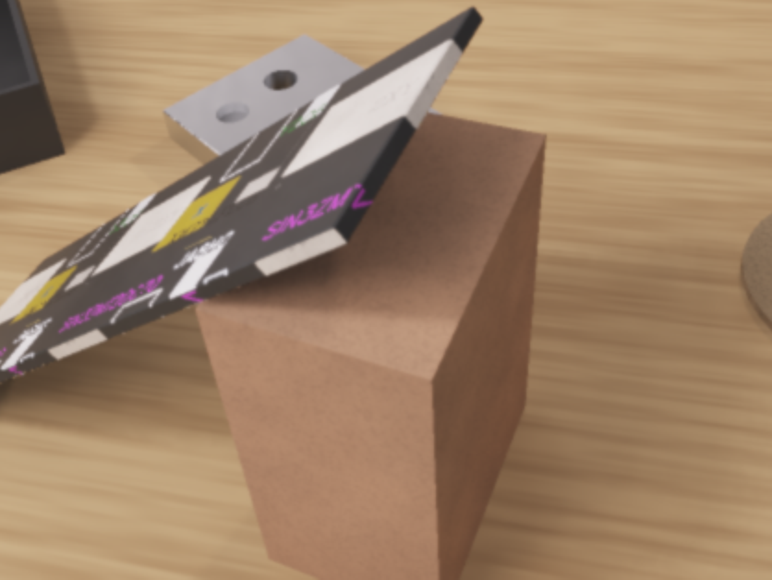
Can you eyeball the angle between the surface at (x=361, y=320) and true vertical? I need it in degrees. 90 deg
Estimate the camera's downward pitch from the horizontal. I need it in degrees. 47 deg
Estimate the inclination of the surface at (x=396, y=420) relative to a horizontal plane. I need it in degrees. 90 deg
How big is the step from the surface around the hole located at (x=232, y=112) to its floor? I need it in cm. 0.6 centimeters
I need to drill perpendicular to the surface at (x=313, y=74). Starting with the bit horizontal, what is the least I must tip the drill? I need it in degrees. 90 deg
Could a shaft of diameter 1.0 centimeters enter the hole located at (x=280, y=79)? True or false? true
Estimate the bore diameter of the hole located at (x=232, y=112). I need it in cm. 1.7 centimeters
